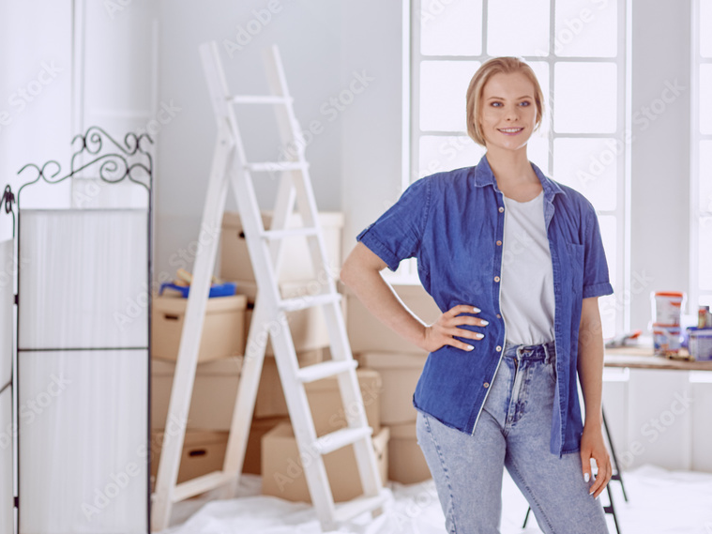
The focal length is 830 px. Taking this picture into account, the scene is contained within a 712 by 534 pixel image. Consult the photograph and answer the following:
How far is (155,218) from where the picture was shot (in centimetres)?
406

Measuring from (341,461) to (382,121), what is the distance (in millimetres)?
1523

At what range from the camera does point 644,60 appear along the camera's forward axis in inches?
144

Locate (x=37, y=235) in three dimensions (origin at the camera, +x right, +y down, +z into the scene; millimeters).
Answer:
(-942, -94, 2466)

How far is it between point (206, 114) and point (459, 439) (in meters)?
2.92

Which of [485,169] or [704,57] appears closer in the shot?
[485,169]

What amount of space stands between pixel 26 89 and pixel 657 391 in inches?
112

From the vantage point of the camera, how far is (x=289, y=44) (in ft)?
13.3

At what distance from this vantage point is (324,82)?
403 cm

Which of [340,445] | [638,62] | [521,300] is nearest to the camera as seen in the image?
[521,300]

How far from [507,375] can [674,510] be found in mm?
2034

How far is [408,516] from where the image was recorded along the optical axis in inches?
123

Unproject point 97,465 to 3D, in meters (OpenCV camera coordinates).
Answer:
(-0.77, 0.59, 2.49)

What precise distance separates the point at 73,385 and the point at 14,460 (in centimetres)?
27

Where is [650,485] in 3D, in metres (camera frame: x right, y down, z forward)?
(1.25, 0.93, 3.48)

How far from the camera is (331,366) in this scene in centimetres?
310

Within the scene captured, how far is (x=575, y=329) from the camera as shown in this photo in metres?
1.62

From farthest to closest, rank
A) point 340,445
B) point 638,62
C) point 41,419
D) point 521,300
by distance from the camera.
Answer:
point 638,62 > point 340,445 > point 41,419 > point 521,300

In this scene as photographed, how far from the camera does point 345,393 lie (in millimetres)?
3187

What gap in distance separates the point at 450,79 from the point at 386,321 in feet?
7.77

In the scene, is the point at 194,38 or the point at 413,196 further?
the point at 194,38

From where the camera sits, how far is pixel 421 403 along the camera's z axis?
162 centimetres

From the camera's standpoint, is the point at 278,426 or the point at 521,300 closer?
the point at 521,300
